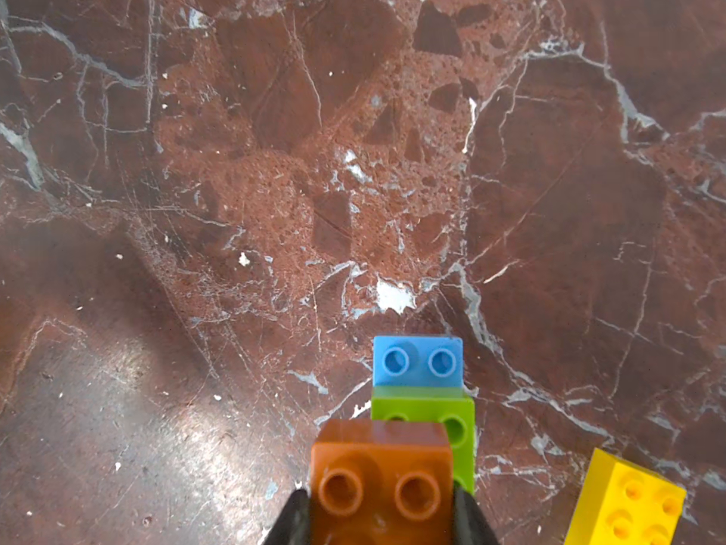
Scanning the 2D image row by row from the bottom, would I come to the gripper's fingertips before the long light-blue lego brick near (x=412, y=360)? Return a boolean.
true
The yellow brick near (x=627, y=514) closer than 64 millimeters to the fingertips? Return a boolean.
false
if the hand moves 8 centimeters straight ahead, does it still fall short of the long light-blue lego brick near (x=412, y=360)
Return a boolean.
false
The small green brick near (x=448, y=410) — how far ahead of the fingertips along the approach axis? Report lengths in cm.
3.0 centimeters
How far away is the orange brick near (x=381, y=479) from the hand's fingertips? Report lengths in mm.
12 millimeters
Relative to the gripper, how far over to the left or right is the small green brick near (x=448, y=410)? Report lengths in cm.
right by 2.0 centimeters
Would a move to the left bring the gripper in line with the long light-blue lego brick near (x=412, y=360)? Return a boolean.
false
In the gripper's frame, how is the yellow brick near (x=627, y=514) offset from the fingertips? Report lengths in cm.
right by 10.6 centimeters, then down by 7.5 centimeters, then forward by 5.1 centimeters
